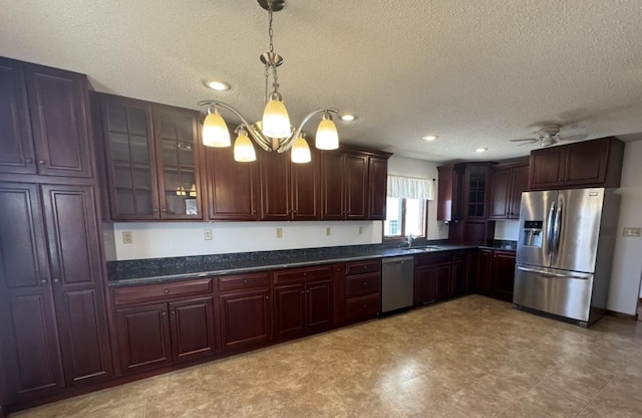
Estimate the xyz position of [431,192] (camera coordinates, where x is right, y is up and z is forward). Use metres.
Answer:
(2.16, 0.32, 4.92)

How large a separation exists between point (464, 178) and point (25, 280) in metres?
5.83

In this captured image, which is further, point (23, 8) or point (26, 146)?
point (26, 146)

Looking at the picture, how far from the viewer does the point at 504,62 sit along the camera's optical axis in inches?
63.5

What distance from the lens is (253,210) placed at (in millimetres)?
2885

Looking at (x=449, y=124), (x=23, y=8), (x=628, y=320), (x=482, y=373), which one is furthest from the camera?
(x=628, y=320)

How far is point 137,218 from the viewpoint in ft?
7.70

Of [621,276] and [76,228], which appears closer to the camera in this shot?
[76,228]

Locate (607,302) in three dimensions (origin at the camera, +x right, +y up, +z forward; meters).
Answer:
(4.14, -1.36, 3.64)

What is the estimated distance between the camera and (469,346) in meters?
2.80

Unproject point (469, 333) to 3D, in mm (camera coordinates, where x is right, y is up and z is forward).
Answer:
(1836, -1527, 3105)

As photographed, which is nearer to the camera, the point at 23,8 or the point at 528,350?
the point at 23,8

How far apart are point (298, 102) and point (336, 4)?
1.10m

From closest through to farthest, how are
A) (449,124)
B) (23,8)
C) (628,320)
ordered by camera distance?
(23,8), (449,124), (628,320)

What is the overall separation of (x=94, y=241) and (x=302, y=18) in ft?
7.31

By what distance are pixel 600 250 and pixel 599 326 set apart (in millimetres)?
999

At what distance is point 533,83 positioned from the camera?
1.87m

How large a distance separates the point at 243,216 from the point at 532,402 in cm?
303

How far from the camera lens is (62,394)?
1.98 metres

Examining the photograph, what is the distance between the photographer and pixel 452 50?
4.91 feet

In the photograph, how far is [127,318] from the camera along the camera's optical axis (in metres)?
2.14

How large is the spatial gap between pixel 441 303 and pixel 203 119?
433 cm

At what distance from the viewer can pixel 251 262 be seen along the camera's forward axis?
297 cm
